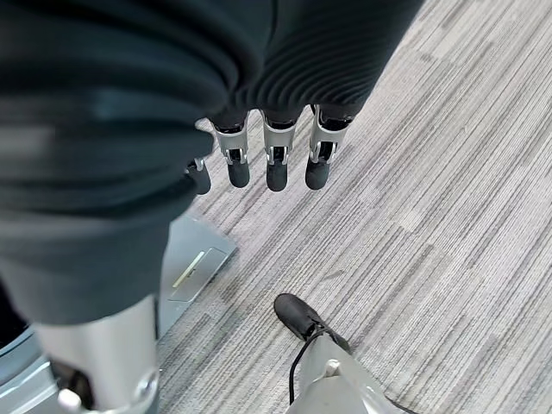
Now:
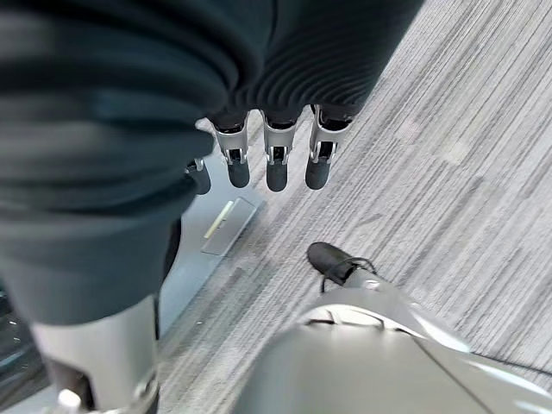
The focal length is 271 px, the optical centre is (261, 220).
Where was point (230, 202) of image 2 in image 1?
[202, 252]
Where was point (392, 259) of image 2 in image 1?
[351, 316]
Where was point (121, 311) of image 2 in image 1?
on the gripper
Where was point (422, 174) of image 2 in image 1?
[380, 237]
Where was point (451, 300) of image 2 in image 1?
[403, 359]
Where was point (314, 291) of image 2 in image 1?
[277, 343]
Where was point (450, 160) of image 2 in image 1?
[405, 227]
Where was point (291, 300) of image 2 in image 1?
[255, 351]
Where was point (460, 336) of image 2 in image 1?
[409, 398]
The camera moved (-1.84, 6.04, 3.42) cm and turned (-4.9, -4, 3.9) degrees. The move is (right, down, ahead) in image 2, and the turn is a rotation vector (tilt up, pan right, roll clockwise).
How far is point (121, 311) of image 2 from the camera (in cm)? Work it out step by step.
In image 1: it moves with the camera, so can't triangulate
Depth by eye ≈ 7.7 cm
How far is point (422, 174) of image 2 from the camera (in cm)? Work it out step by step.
In image 1: (380, 237)
Lens distortion: small
With the camera's turn undone = (380, 237) rotated by (4.9, 4, -3.9) degrees = (403, 205)
Disparity in y = 205 − 174 = 31 px
Pixels from centre = 205 − 220 = -15 px
Depth = (focal length × move down − pixels from centre × move ahead) ÷ disparity = (271 × 6.04 − (-15) × 3.42) ÷ 31 = (1636.84 − (-51.3)) ÷ 31 = 1688.14 ÷ 31 = 54.5 cm
